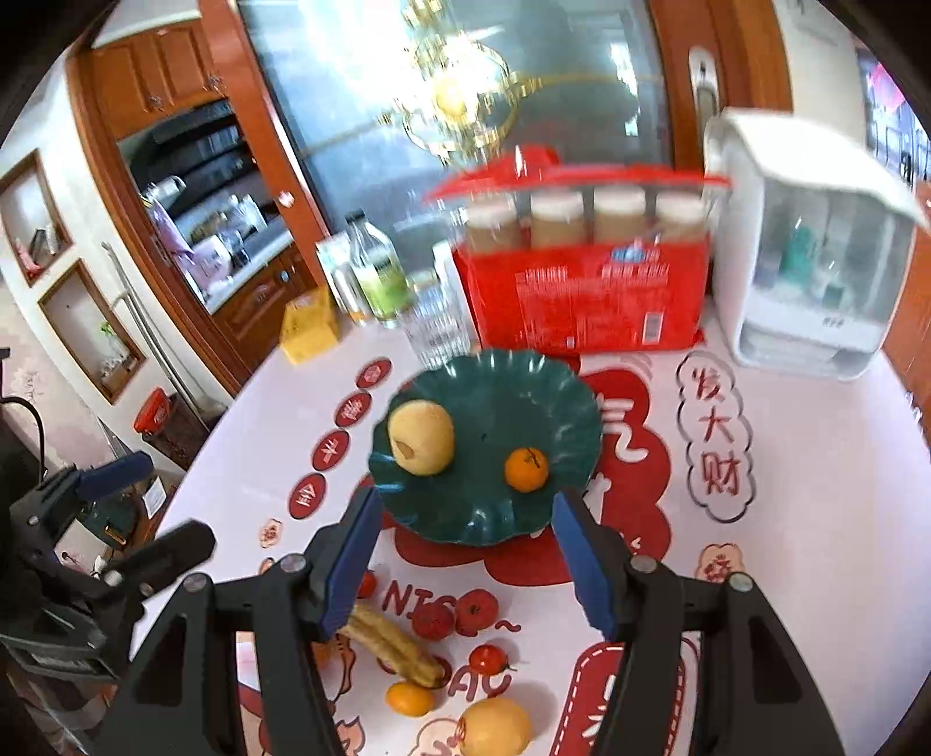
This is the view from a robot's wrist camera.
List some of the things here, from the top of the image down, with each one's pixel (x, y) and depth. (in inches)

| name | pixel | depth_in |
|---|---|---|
| clear plastic bottle | [378, 271] | 19.6 |
| red gift box | [646, 294] | 13.0 |
| clear drinking glass | [434, 325] | 18.3 |
| yellow box | [310, 327] | 22.1 |
| green scalloped plate | [498, 402] | 15.5 |
| yellow pear | [421, 432] | 12.3 |
| small orange fruit | [526, 469] | 11.8 |
| red tomato | [368, 585] | 10.9 |
| brown banana | [369, 627] | 9.2 |
| red tomato | [485, 659] | 8.3 |
| small orange fruit | [409, 699] | 7.6 |

